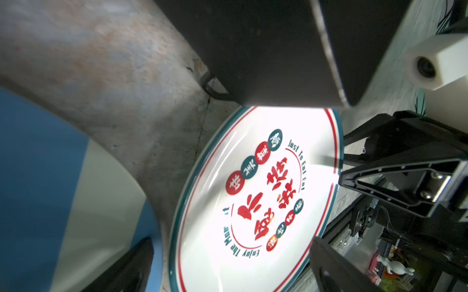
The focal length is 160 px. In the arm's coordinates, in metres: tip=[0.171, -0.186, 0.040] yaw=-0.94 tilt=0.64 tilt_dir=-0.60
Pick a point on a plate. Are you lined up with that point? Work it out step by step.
Plate: pixel (259, 192)
Going straight down, the gripper lands at: (211, 217)
Offset right in the picture ~ 0.048 m
Offset up in the picture ~ 0.002 m
Picture right, in the arm's axes = (cos(yaw), sin(yaw)) = (cos(-0.94), sin(-0.94)) = (0.590, -0.808)
Picture up, in the arm's axes = (-sin(yaw), cos(yaw)) = (0.808, 0.590)
Move = offset right * picture right + offset up * picture up = 0.048 * (0.590, -0.808) + 0.002 * (0.808, 0.590) = (0.030, -0.038) m
New position = tip + move = (0.171, -0.186) + (0.030, -0.038) = (0.201, -0.224) m
Length of the move = sqrt(0.030**2 + (-0.038)**2) = 0.048 m
Lined up (within 0.02 m)? 0.048 >= 0.02, so no
